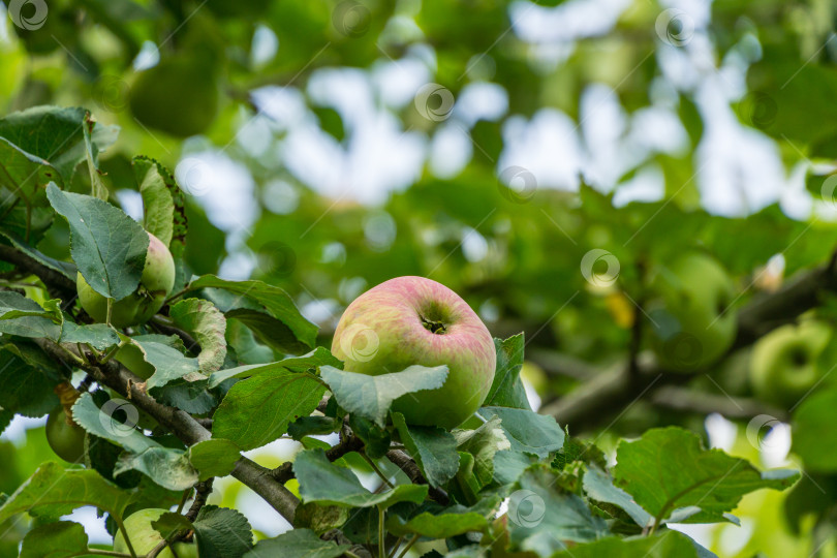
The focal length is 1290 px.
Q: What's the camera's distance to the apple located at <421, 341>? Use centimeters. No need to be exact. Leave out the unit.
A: 57
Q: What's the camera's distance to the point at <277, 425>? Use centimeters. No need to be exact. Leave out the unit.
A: 57
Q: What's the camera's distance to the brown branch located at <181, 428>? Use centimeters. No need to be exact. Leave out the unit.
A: 58
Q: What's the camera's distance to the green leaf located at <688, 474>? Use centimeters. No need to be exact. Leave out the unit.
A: 53
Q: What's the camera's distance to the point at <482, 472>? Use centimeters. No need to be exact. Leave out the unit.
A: 56
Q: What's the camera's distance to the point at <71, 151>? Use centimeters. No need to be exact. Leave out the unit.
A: 69
